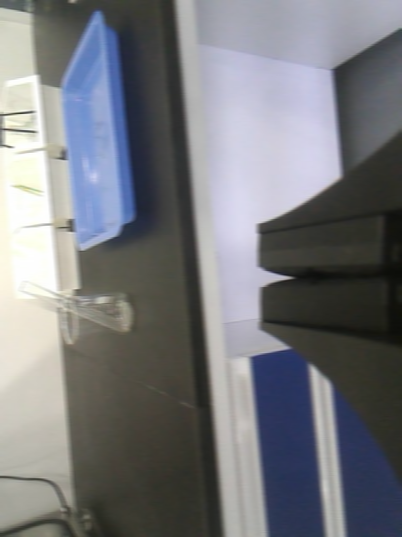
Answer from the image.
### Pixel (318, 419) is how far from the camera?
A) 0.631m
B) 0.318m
A

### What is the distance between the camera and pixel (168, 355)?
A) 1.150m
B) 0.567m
B

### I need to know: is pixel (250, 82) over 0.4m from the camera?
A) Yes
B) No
A

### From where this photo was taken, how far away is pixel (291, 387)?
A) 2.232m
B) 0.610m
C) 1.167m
B

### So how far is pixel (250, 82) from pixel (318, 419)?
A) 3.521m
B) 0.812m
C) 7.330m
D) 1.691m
B

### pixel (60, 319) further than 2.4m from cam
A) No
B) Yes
A

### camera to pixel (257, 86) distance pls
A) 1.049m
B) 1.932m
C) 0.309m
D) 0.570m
A

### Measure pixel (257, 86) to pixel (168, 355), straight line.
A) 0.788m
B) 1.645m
A

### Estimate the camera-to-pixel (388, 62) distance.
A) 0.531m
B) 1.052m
B

